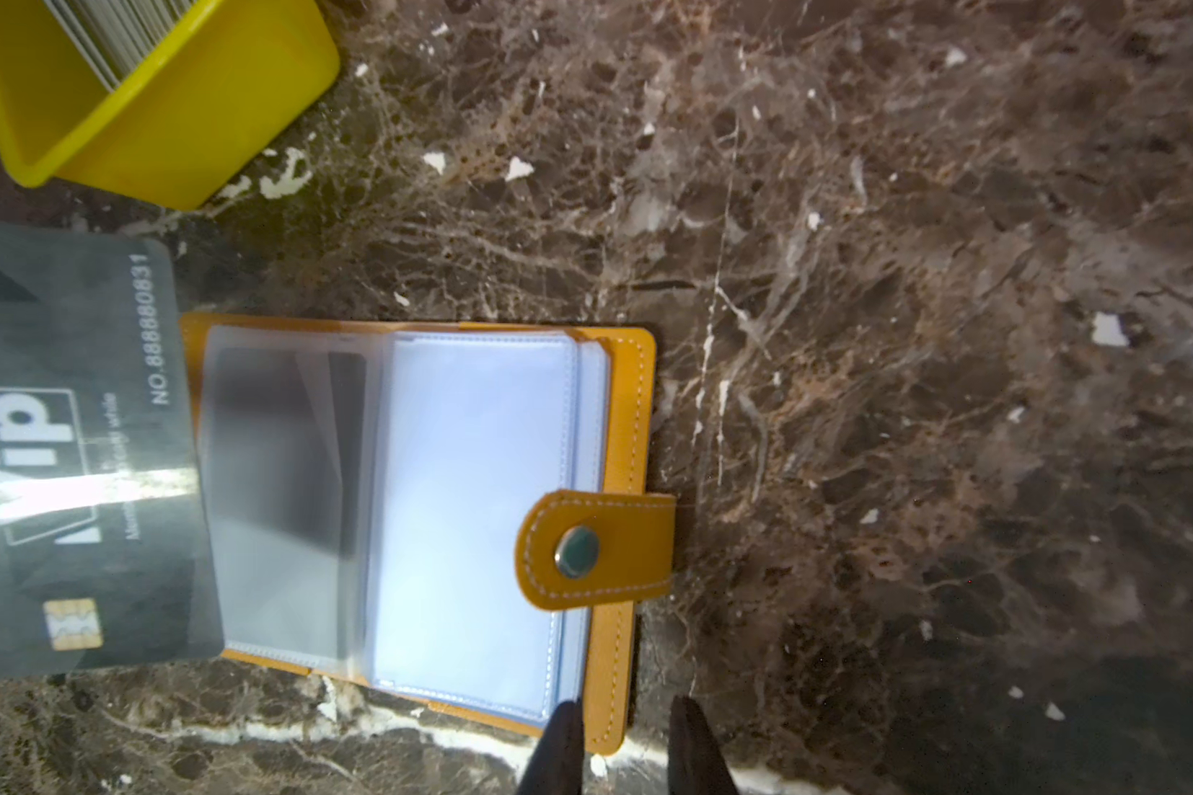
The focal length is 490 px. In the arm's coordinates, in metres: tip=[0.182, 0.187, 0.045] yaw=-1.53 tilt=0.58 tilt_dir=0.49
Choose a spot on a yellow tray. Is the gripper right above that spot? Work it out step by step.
Yellow tray: pixel (158, 139)
Where the gripper would land: (654, 658)
Error right in the picture ≈ -0.137 m
Error up in the picture ≈ 0.135 m
Picture right, in the arm's axes = (cos(yaw), sin(yaw)) = (cos(-1.53), sin(-1.53)) = (0.041, -0.999)
Picture up, in the arm's axes = (-sin(yaw), cos(yaw)) = (0.999, 0.041)
Move = error right × picture right + error up × picture up = -0.137 × (0.041, -0.999) + 0.135 × (0.999, 0.041) = (0.129, 0.142) m
Goal = tip + move = (0.182, 0.187) + (0.129, 0.142) = (0.311, 0.329) m
Length of the move = √(0.129² + 0.142²) = 0.192 m
Lined up (within 0.02 m)? 0.192 ≥ 0.02, so no
